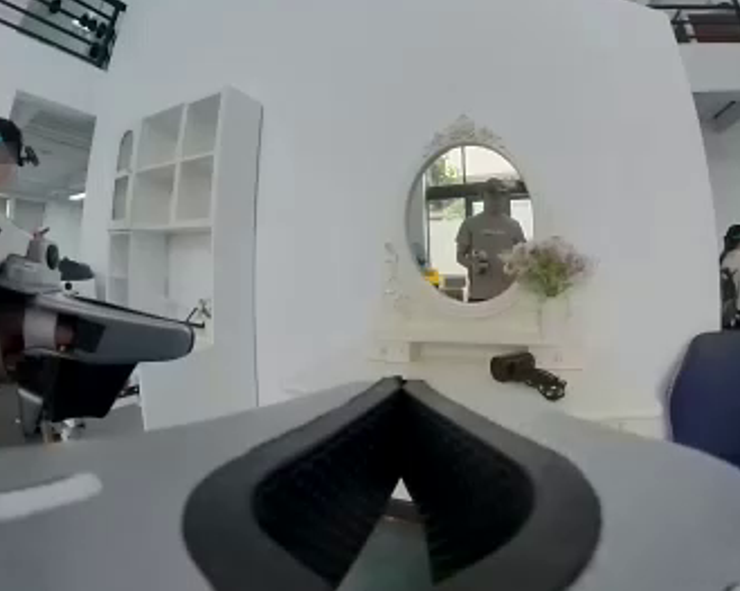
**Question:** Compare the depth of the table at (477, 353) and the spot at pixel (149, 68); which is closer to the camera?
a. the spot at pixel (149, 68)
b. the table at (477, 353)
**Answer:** b

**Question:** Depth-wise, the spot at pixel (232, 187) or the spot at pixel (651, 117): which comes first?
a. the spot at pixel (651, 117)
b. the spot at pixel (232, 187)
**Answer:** a

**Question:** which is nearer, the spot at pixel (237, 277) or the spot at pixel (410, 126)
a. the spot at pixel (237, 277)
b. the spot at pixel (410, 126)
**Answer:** b

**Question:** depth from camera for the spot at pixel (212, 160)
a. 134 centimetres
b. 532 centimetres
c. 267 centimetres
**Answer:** a

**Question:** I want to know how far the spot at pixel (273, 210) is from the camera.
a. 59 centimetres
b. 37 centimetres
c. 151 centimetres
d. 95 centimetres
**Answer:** c

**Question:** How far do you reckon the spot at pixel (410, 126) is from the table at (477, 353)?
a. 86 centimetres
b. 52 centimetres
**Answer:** a

